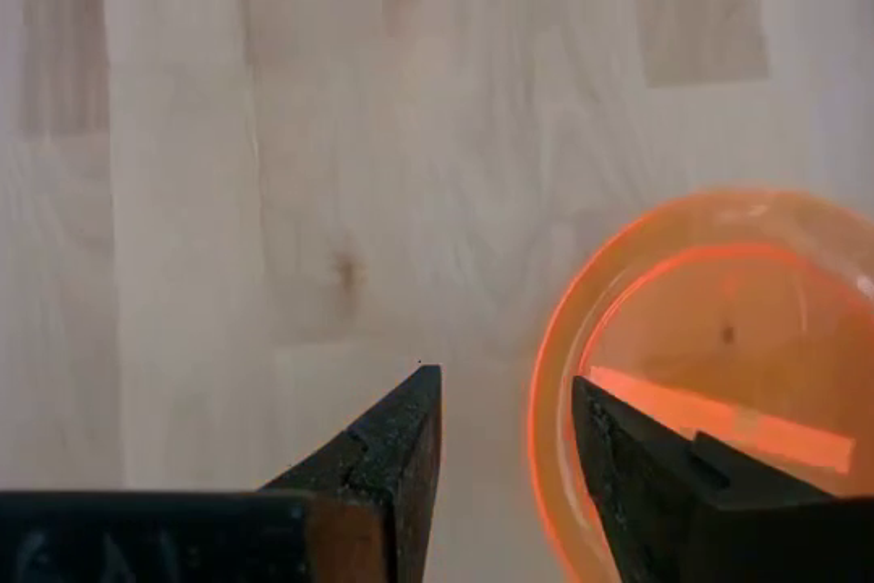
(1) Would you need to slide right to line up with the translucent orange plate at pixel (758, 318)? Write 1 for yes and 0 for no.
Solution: 1
